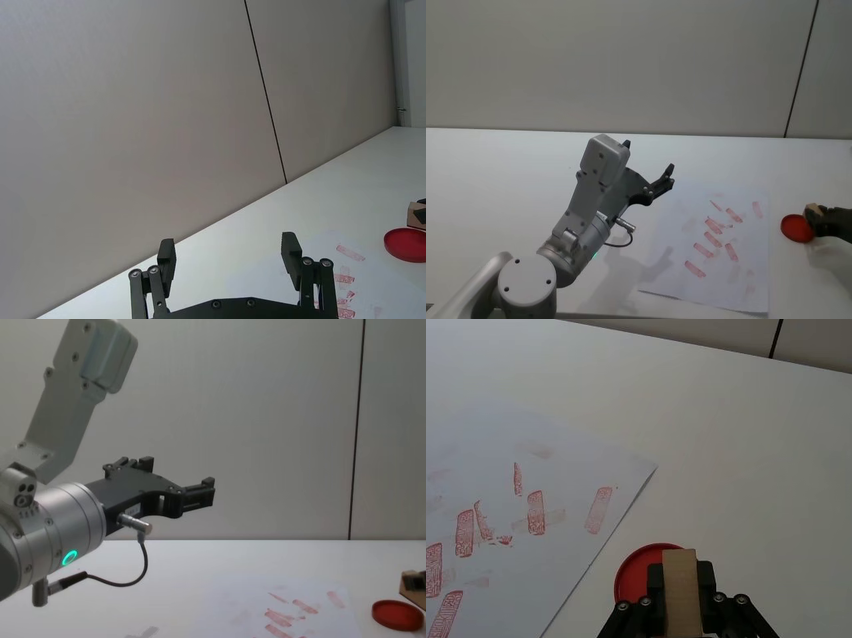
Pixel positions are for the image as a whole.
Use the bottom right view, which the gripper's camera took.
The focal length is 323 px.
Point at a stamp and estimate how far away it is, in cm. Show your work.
Location: (679, 591)
Edges: (665, 594), (699, 592)
Apparent span = sqrt((699 - 665)^2 + (594 - 592)^2) = 34 px
Real span ≈ 1.6 cm
Distance from the camera = focal length * real span / apparent span = 323 * 1.6 / 34 = 15.2 cm
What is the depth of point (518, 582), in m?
0.23
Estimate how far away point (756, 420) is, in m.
0.32
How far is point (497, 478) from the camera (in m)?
0.28
